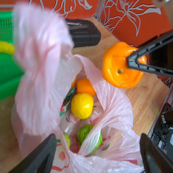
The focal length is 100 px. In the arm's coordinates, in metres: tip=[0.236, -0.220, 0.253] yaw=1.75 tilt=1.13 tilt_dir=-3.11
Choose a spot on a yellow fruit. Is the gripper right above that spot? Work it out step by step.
Yellow fruit: pixel (82, 105)
Going straight down, the gripper lands at: (71, 153)
Gap right in the picture: about 0.009 m
Gap up in the picture: about 0.107 m
Picture right, in the arm's axes = (cos(yaw), sin(yaw)) = (cos(1.75), sin(1.75)) = (-0.178, 0.984)
Picture up, in the arm's axes = (-sin(yaw), cos(yaw)) = (-0.984, -0.178)
Move = gap right * picture right + gap up * picture up = 0.009 * (-0.178, 0.984) + 0.107 * (-0.984, -0.178) = (-0.107, -0.010) m
New position = tip + move = (0.236, -0.220) + (-0.107, -0.010) = (0.129, -0.230) m
Distance to move = sqrt((-0.107)^2 + (-0.010)^2) = 0.107 m
Lined up (within 0.02 m)? 0.107 >= 0.02, so no
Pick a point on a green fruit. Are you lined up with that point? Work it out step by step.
Green fruit: pixel (85, 134)
Going straight down, the gripper lands at: (71, 153)
Gap right in the picture: about 0.026 m
Gap up in the picture: about 0.037 m
Picture right, in the arm's axes = (cos(yaw), sin(yaw)) = (cos(1.75), sin(1.75)) = (-0.178, 0.984)
Picture up, in the arm's axes = (-sin(yaw), cos(yaw)) = (-0.984, -0.178)
Move = gap right * picture right + gap up * picture up = 0.026 * (-0.178, 0.984) + 0.037 * (-0.984, -0.178) = (-0.041, 0.019) m
New position = tip + move = (0.236, -0.220) + (-0.041, 0.019) = (0.195, -0.201) m
Distance to move = sqrt((-0.041)^2 + 0.019^2) = 0.045 m
Lined up (within 0.02 m)? 0.045 >= 0.02, so no
